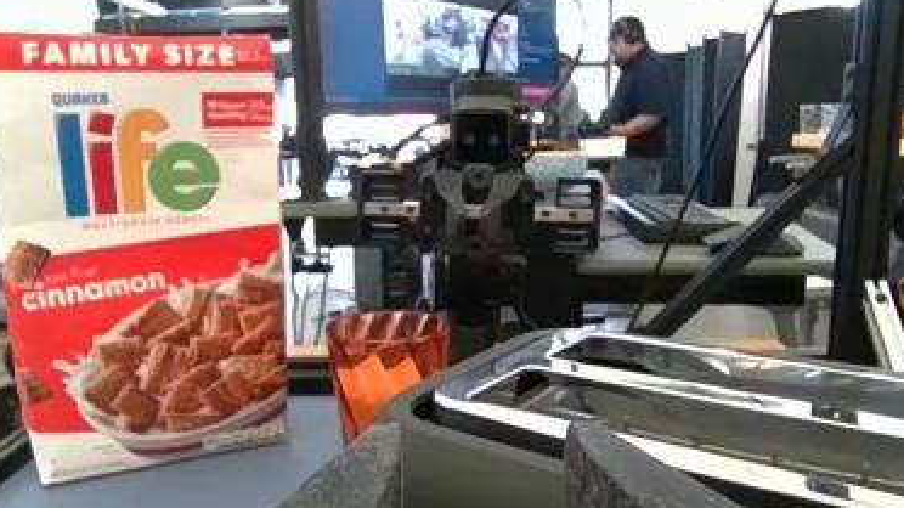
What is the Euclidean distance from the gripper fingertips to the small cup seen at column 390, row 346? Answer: 420 mm
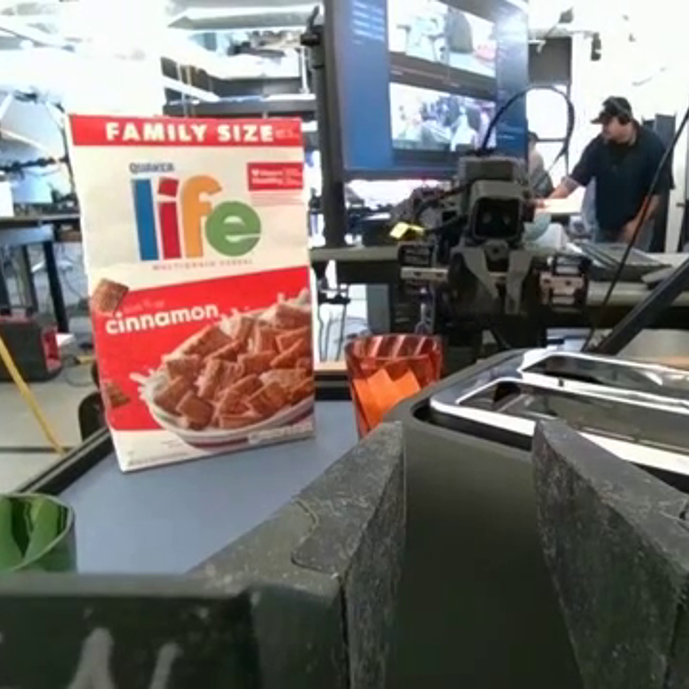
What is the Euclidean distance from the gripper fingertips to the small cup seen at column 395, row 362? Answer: 425 mm
